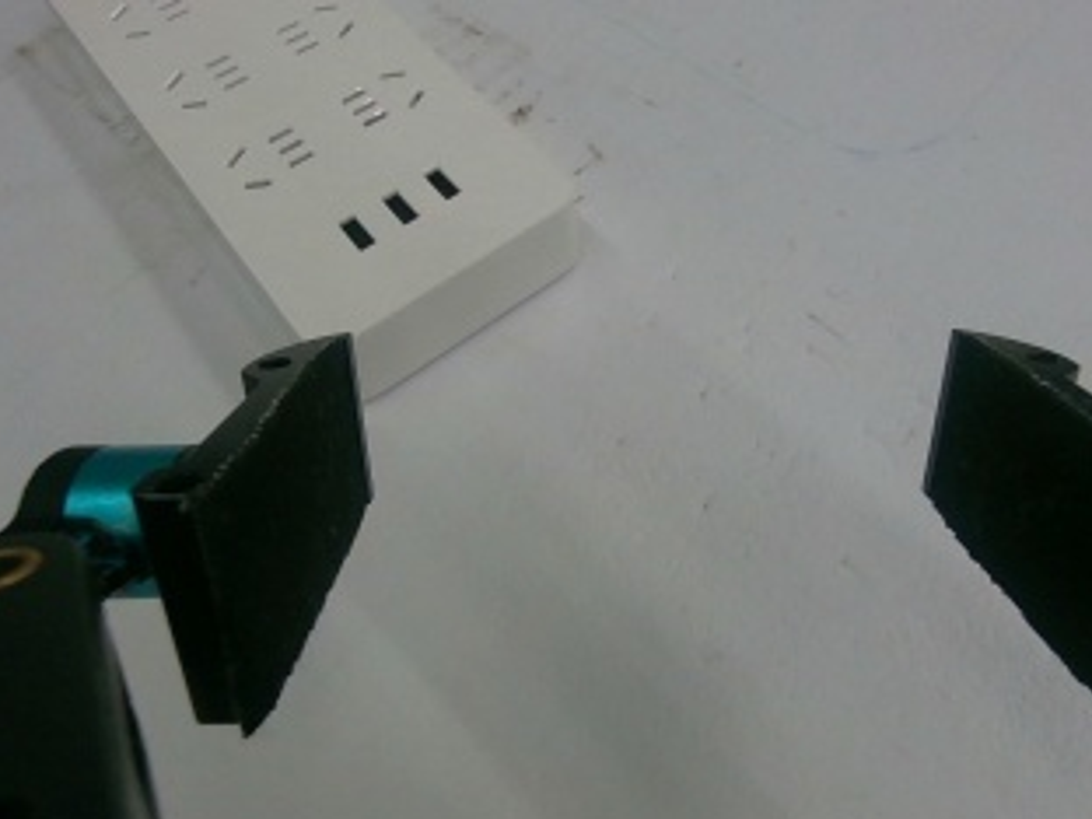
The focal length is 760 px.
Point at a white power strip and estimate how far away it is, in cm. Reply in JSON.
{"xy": [383, 201], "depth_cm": 21.1}
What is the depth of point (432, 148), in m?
0.220
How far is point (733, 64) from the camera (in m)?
0.278
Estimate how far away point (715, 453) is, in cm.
20.7
